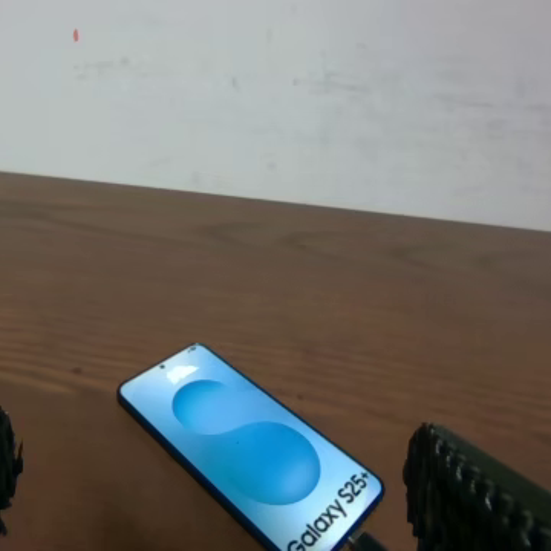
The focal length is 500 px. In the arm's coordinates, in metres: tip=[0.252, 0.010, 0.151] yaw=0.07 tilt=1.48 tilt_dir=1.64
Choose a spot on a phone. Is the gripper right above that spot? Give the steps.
Phone: pixel (294, 489)
Where the gripper would land: below the image
Gap right in the image ≈ 0.057 m
Gap up in the image ≈ 0.104 m
Image right, in the arm's axes = (cos(yaw), sin(yaw)) = (cos(0.07), sin(0.07)) = (0.998, 0.070)
Image up, in the arm's axes = (-sin(yaw), cos(yaw)) = (-0.070, 0.998)
Move = gap right · image right + gap up · image up = 0.057 · (0.998, 0.070) + 0.104 · (-0.070, 0.998) = (0.050, 0.108) m
Target = tip + move = (0.252, 0.010) + (0.050, 0.108) = (0.302, 0.118) m
Distance to move = √(0.050² + 0.108²) = 0.119 m
Lined up (within 0.02 m)? 0.119 ≥ 0.02, so no
